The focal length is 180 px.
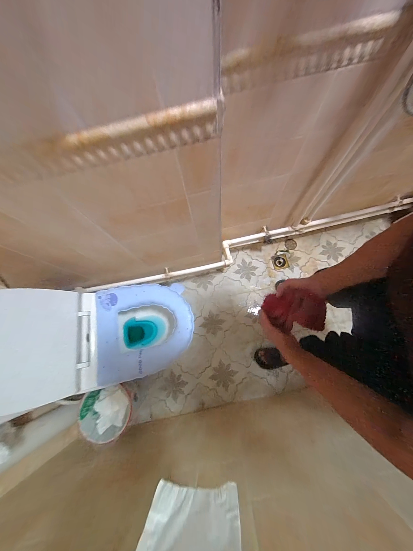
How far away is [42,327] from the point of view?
0.621 meters

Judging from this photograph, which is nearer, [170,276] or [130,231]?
[130,231]

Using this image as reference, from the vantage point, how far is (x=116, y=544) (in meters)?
0.428

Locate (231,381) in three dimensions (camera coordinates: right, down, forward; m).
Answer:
(0.137, 0.595, 1.003)

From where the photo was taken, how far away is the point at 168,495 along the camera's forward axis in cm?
32.5

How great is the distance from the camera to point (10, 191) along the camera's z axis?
1.293 feet

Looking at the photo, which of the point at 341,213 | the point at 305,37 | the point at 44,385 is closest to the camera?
the point at 305,37

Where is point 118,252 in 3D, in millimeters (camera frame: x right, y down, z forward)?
(-371, -97, 759)

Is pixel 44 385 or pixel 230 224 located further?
pixel 230 224

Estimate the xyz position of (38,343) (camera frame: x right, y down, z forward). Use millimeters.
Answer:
(-564, 228, 603)

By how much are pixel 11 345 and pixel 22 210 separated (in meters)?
0.397

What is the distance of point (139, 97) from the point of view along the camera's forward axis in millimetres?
367

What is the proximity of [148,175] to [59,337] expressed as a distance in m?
0.659

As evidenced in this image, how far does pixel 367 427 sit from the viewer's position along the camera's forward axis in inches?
12.52

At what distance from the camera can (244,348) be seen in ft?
3.494

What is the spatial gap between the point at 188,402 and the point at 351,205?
1466mm

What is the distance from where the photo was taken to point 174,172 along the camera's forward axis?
1.459ft

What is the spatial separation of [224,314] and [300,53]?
103.9 centimetres

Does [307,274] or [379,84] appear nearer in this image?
[379,84]

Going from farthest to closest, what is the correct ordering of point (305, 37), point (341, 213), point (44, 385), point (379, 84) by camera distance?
point (341, 213), point (44, 385), point (379, 84), point (305, 37)

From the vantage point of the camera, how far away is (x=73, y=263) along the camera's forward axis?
2.493 feet

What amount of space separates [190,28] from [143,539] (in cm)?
78.9

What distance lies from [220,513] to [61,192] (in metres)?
0.707
